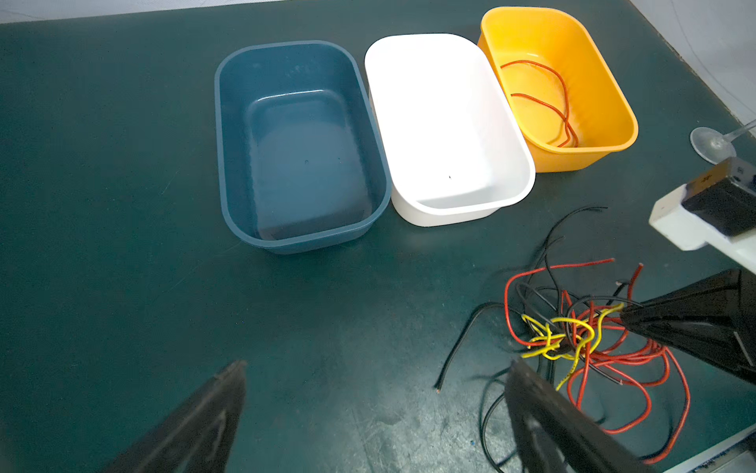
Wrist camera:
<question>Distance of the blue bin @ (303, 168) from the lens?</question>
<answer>about 337 millimetres</answer>
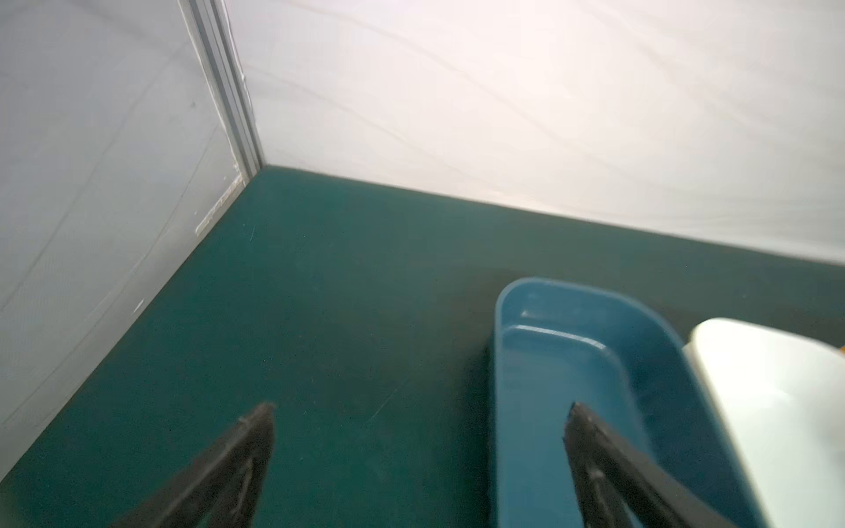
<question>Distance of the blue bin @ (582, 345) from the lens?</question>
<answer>about 312 millimetres</answer>
